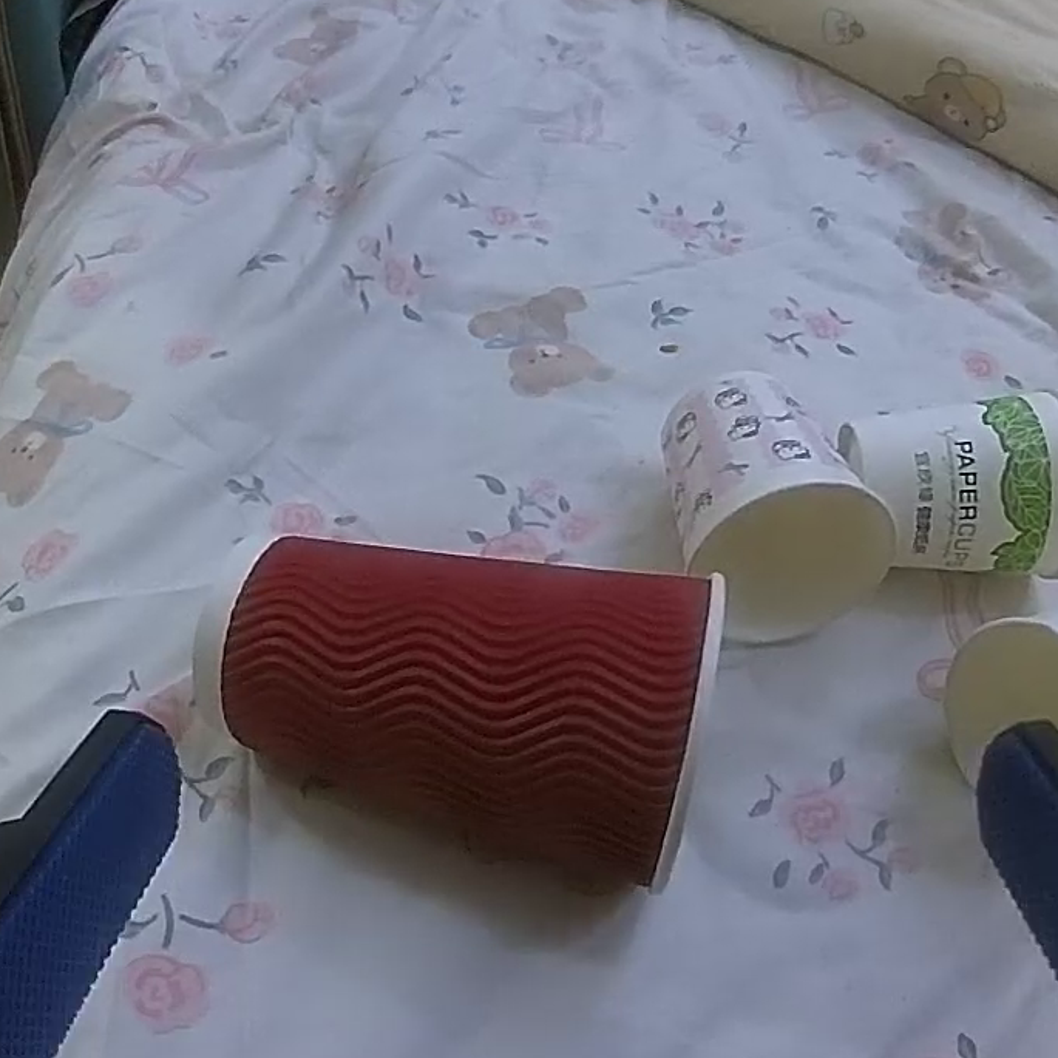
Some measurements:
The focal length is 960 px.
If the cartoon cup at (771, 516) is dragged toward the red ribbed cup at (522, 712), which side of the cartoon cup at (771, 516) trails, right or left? right
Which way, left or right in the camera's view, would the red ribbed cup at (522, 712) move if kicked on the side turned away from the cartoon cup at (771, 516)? right
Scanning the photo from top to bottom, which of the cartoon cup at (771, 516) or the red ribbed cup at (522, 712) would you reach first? the cartoon cup
